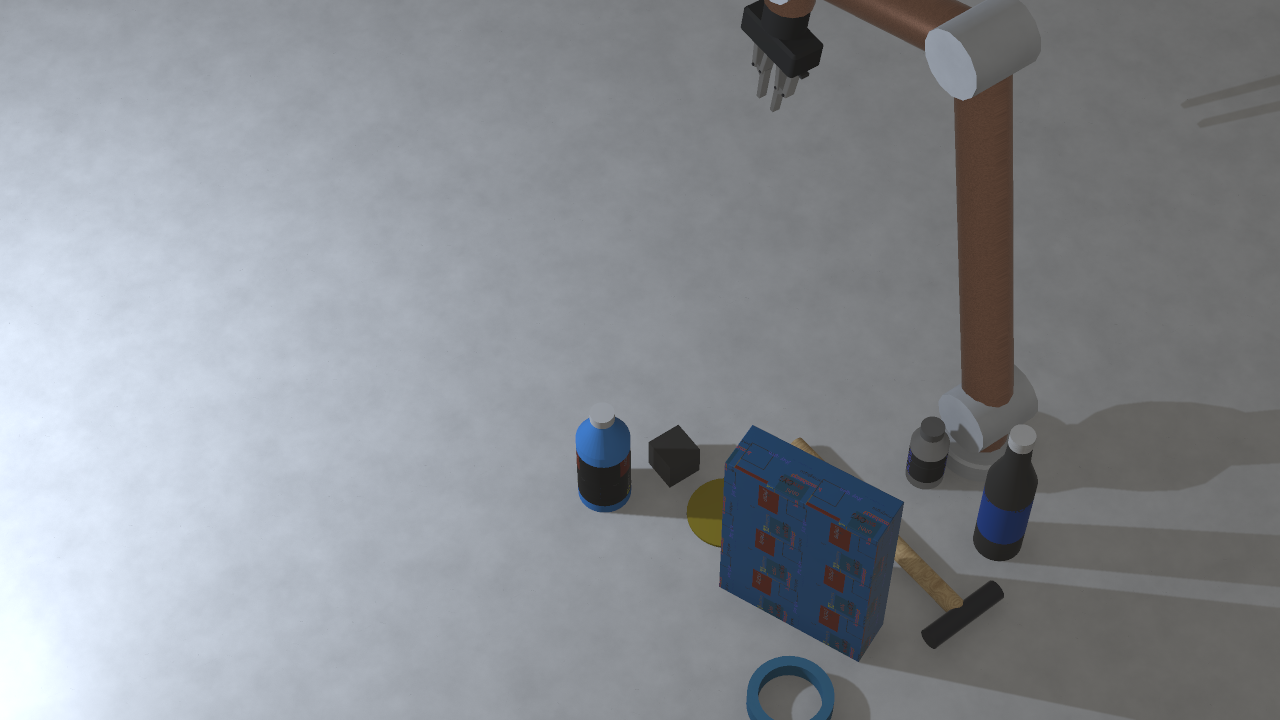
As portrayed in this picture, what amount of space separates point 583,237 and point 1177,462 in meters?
0.84

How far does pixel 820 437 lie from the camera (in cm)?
274.8

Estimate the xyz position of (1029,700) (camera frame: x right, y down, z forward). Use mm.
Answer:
(456, 399, 2527)

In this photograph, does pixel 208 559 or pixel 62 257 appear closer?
pixel 208 559

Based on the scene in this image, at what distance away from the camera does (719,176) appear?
3006 mm

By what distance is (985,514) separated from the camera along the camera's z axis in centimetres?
258.0

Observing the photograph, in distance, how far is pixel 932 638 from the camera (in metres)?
2.55

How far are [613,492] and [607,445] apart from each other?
0.302 feet

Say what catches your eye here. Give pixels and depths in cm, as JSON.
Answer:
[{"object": "bottle", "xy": [1007, 498], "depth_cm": 252.7}, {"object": "cube", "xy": [674, 456], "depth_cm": 267.6}]

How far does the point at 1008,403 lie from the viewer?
262.6 cm

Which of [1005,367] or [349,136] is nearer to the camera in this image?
[1005,367]

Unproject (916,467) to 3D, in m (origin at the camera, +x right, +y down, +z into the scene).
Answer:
(0.342, 0.133, 2.670)

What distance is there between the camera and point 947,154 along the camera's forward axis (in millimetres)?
3028

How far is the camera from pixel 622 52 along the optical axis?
10.327ft

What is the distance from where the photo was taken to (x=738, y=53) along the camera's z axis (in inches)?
123.83

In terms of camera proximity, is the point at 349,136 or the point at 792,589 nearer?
the point at 792,589

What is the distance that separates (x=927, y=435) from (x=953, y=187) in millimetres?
503

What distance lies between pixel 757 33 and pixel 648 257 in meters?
0.40
